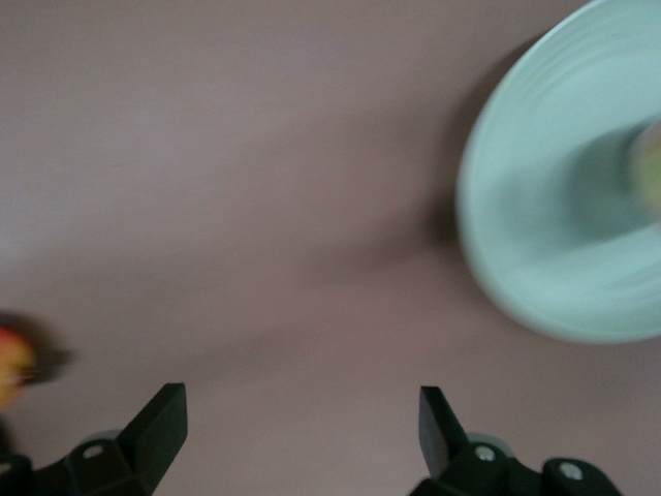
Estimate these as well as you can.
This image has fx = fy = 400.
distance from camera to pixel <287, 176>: 29.0cm
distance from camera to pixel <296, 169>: 28.8cm
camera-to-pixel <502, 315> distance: 31.1cm
